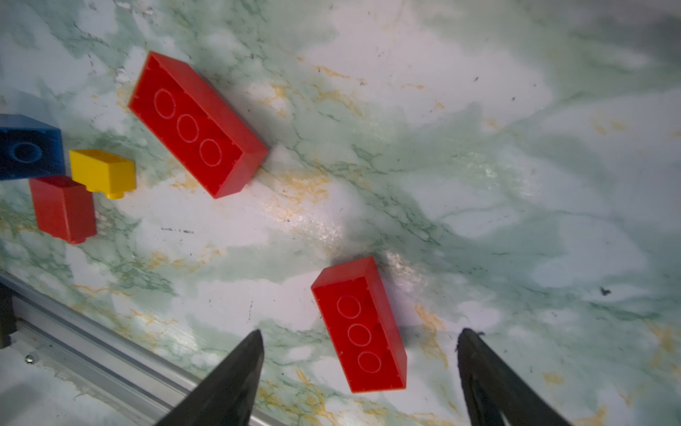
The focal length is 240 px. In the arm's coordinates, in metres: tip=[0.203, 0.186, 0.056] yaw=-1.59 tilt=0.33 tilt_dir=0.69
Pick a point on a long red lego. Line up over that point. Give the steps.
Long red lego: at (354, 306)
Going straight down, the gripper lands at: (366, 303)
Offset right in the image ≈ -0.006 m
Offset up in the image ≈ -0.004 m
Image right, in the arm's axes = (cos(yaw), sin(yaw)) = (cos(-1.59), sin(-1.59)) = (-0.019, -1.000)
Image up, in the arm's axes = (-sin(yaw), cos(yaw)) = (1.000, -0.019)
Move = offset right * image right + offset up * image up = -0.006 * (-0.019, -1.000) + (-0.004) * (1.000, -0.019) = (-0.004, 0.006) m
Target = tip + move = (0.203, 0.186) + (-0.004, 0.006) = (0.199, 0.192) m
Distance to move = sqrt((-0.004)^2 + 0.006^2) = 0.007 m
Lined up before moving (within 0.02 m)? 0.007 < 0.02, so yes
